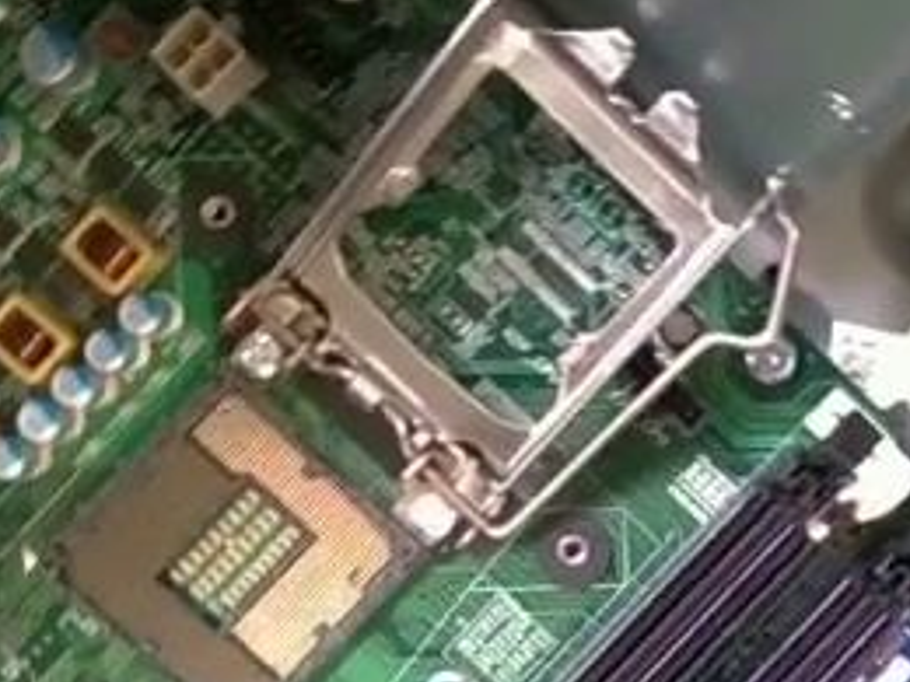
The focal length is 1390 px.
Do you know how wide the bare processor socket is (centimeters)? 4.1
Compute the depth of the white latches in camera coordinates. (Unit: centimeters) 20.3
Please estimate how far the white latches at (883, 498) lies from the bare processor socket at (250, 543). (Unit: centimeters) 9.7
